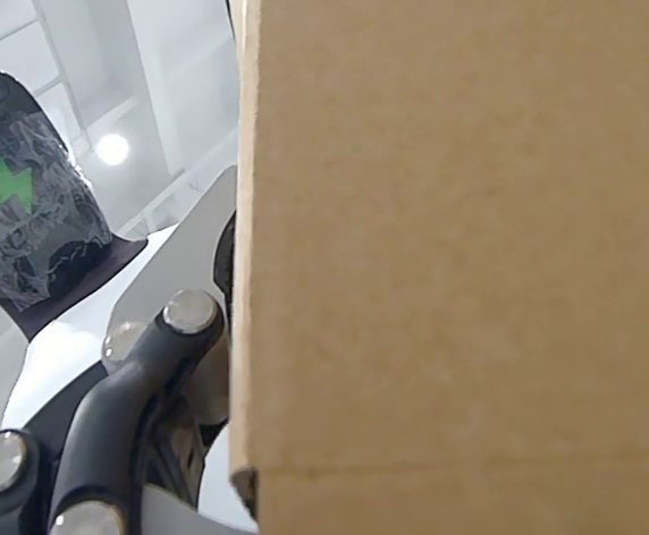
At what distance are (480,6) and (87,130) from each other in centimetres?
469.9

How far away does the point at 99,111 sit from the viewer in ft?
14.192

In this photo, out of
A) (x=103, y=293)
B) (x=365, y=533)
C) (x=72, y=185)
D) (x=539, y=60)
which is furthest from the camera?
(x=72, y=185)

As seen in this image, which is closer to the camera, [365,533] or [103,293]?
[365,533]

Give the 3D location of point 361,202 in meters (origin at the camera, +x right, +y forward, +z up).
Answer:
(0.005, 0.076, 0.009)

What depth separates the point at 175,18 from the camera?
4333mm

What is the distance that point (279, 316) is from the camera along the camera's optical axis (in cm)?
6.9

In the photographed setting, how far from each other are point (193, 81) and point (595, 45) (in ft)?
16.609

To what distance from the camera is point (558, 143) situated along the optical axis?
8.2 centimetres

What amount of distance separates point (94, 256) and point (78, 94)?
14.023ft

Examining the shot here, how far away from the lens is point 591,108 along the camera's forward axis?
8.5 cm

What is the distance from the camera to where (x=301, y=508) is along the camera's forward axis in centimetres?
6.1

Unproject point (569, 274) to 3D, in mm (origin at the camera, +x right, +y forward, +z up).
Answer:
(32, 73, -1)

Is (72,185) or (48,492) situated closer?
(48,492)

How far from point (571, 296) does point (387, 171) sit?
2.9cm

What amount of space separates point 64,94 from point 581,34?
15.385ft

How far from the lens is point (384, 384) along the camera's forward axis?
0.066m

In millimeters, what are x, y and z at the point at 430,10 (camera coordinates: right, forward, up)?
(19, 93, 46)

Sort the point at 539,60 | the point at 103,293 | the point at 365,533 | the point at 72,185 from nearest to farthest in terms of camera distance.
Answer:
the point at 365,533
the point at 539,60
the point at 103,293
the point at 72,185

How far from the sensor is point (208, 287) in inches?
3.84

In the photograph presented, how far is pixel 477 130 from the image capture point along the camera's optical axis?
8.2 cm
